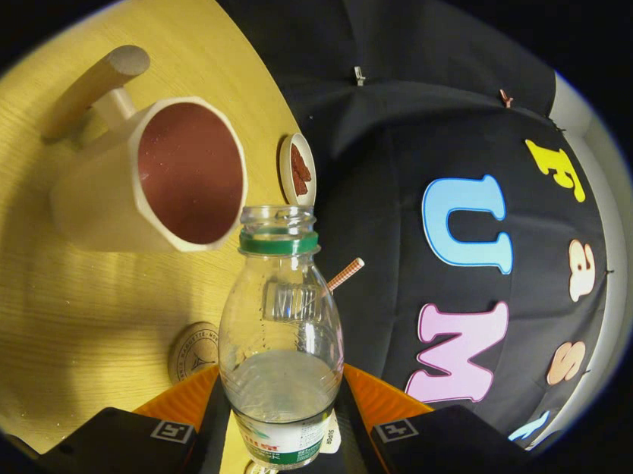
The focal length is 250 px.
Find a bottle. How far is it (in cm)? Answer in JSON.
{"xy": [279, 335], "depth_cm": 9.1}
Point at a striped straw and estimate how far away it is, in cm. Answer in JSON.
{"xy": [357, 263], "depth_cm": 31.4}
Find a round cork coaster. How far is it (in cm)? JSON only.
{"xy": [195, 345], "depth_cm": 22.3}
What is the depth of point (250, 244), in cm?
8.9
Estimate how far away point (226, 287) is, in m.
0.301
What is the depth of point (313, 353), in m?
0.093
